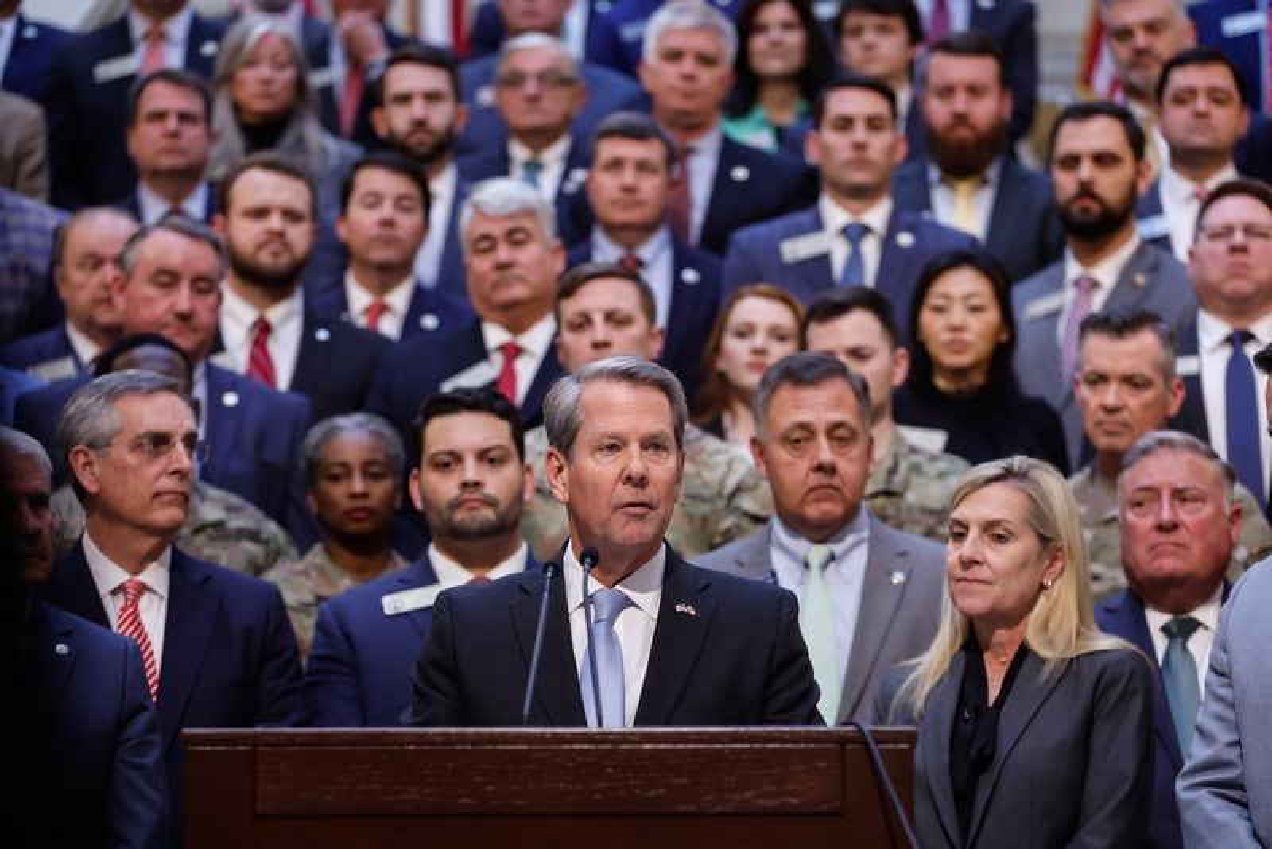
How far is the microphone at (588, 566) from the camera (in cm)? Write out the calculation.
Opposite edges: (590, 547), (595, 724)
Actual size parallel to the image plane ≈ 30.0 cm
Size in the image = √((595 − 590)² + (724 − 547)²) = 177 px
Focal length ≈ 4400 px
Depth = focal length × actual size / size in the image = 4400 × 30.0 / 177 = 745.8 cm
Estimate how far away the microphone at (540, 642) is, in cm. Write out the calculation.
Opposite edges: (551, 562), (526, 725)
Actual size parallel to the image plane ≈ 26.5 cm
Size in the image = √((551 − 526)² + (725 − 562)²) = 165 px
Depth = focal length × actual size / size in the image = 4400 × 26.5 / 165 = 706.7 cm
